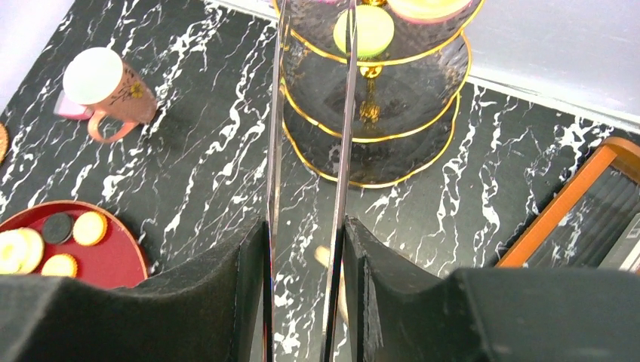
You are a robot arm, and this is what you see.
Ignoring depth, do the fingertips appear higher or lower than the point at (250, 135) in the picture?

Lower.

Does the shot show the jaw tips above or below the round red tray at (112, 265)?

Above.

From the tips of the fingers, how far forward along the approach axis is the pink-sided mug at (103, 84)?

289 mm.

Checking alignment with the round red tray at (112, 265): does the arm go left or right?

Left.

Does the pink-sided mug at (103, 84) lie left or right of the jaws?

Left.

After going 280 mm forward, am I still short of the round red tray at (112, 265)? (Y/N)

N.

